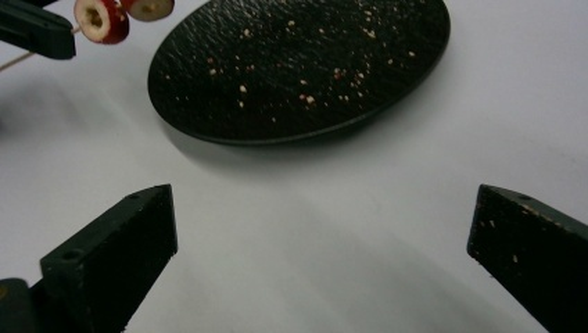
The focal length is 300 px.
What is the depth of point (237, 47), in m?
0.230
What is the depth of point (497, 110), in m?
0.162
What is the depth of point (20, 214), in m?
0.189
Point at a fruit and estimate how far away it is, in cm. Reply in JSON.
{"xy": [104, 21], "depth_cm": 17.8}
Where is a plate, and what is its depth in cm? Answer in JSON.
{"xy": [298, 63], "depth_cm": 20.6}
